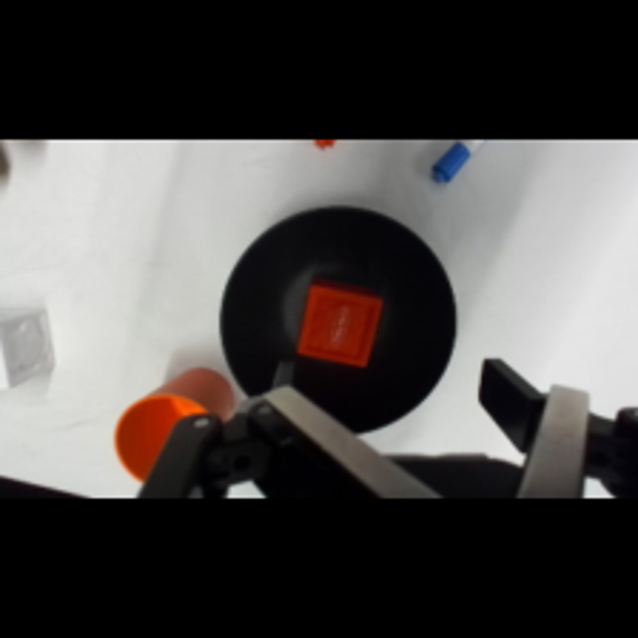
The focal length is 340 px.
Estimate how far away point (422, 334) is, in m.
0.284
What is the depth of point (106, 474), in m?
0.346
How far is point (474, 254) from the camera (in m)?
0.308
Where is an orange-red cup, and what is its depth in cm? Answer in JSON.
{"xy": [143, 428], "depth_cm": 28.0}
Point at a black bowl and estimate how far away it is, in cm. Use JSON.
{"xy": [266, 294], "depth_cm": 29.1}
